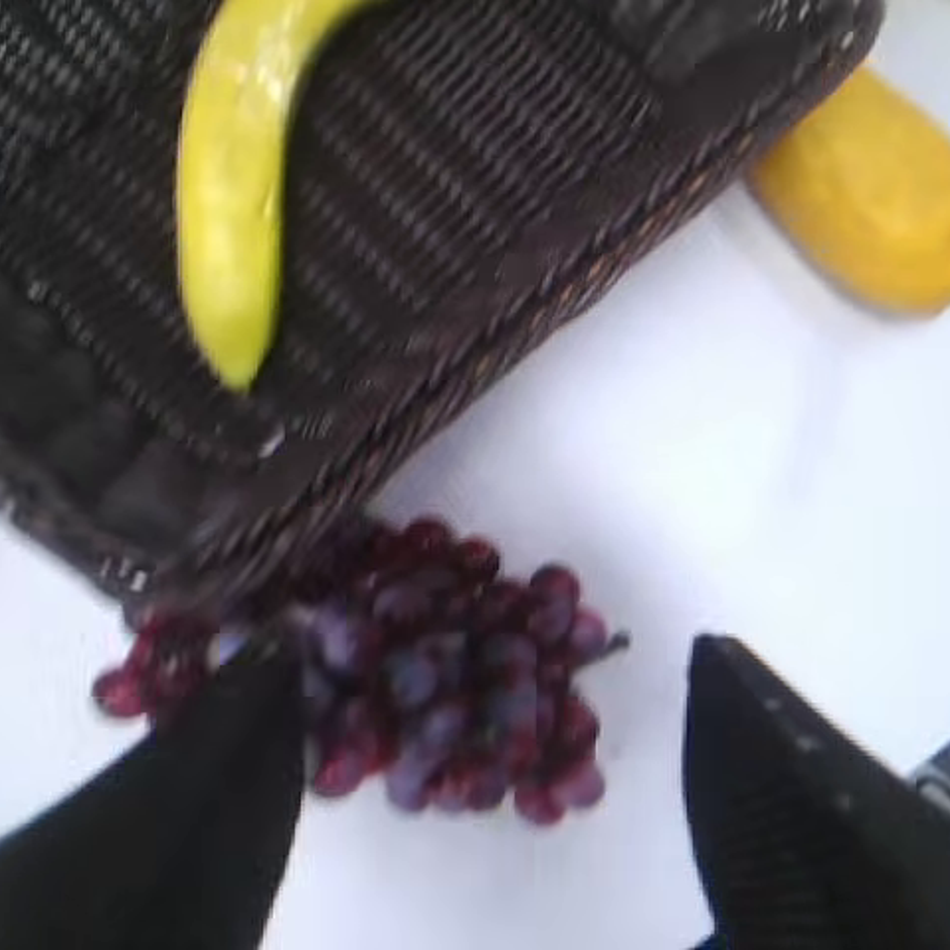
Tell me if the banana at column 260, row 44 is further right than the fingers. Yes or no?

No.

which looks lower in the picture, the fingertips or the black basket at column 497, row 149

The fingertips.

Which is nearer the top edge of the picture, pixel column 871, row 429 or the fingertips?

Pixel column 871, row 429.

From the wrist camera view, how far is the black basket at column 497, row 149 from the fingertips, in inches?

Approx. 10.2 in.

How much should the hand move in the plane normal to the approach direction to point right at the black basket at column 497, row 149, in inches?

Right 0.1 in, up 2.0 in.

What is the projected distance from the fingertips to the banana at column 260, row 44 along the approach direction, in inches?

Approx. 9.5 in.

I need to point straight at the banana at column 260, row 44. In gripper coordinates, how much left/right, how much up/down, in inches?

Left 2.9 in, up 3.3 in.

